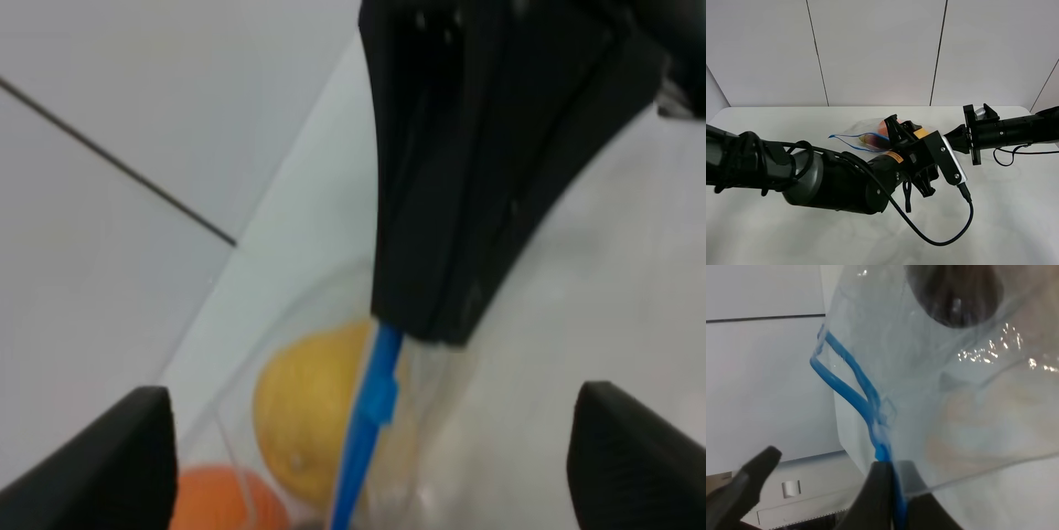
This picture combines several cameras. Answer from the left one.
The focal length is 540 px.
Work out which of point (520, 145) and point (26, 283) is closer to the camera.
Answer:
point (520, 145)
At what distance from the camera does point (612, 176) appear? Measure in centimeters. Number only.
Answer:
28
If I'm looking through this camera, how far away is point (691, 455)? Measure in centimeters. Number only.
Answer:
9
